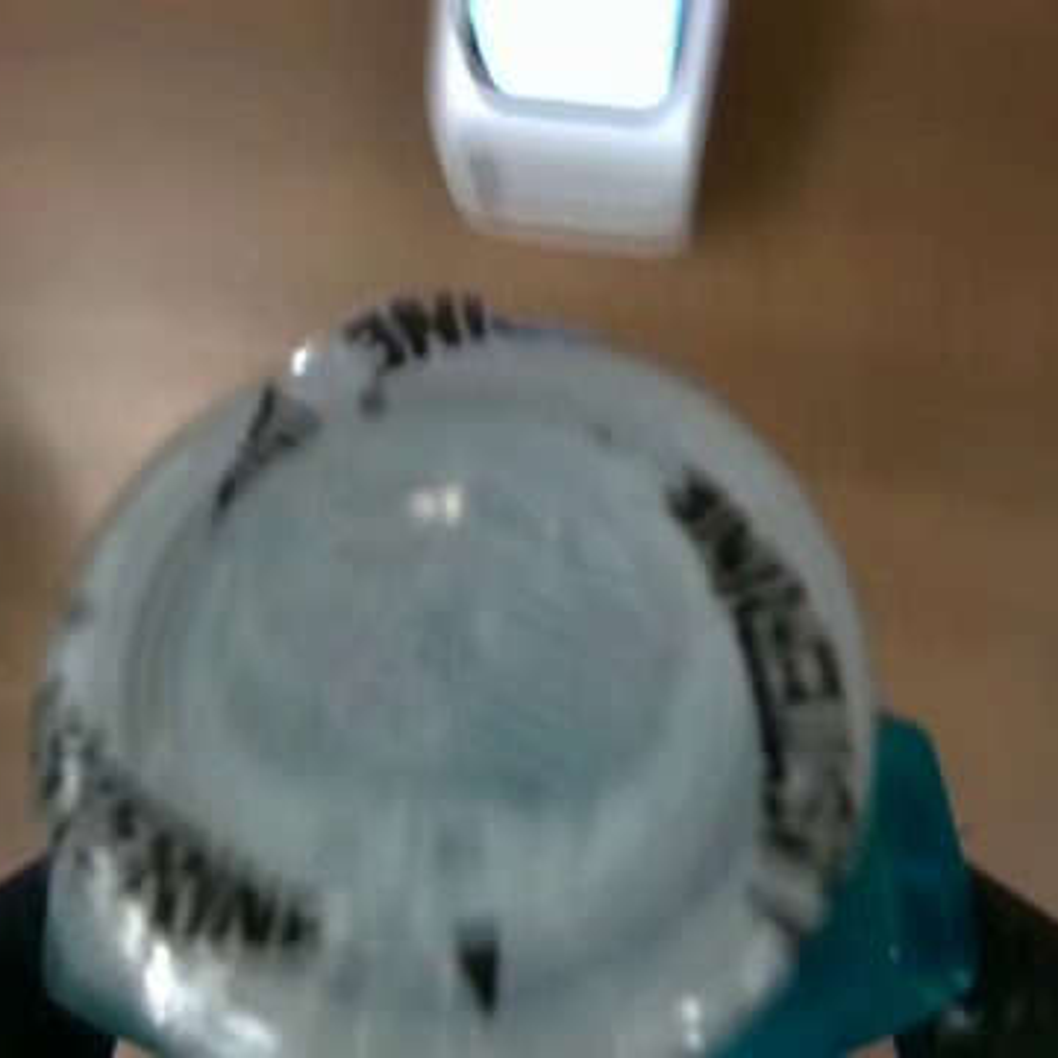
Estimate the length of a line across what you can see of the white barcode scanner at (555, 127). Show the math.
True size ≈ 9.2 cm
Edges: (433, 127), (706, 127)
Size in the image = 706 - 433 = 273 px
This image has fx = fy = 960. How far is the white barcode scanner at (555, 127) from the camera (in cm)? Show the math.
Distance = focal length · true size / size in the image = 960 · 9.2 / 273 = 32.4 cm
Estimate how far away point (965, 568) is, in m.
0.344
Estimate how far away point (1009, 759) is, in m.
0.338
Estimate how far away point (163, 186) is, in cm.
40.6
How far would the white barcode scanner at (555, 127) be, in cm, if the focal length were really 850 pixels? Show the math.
Distance = focal length · true size / size in the image = 850 · 9.2 / 273 = 28.6 cm
